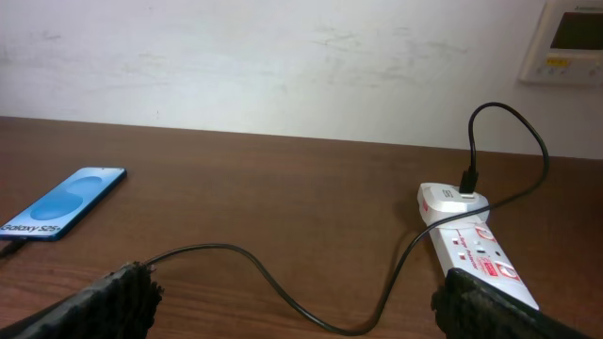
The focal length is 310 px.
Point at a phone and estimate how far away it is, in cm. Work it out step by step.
Position in the image: (49, 217)
Endpoints: (21, 239), (118, 167)
Size in pixels = sqrt((118 - 21)**2 + (239 - 167)**2) = 121 px
Physical size ~ 15.6 cm
Distance = focal length * physical size / size in pixels = 310 * 15.6 / 121 = 40.0 cm
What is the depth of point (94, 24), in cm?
56.6
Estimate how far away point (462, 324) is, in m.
0.08
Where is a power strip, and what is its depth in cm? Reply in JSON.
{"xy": [467, 246], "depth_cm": 32.4}
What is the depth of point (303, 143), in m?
0.60
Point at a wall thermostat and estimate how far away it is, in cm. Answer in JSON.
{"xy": [563, 57], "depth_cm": 50.1}
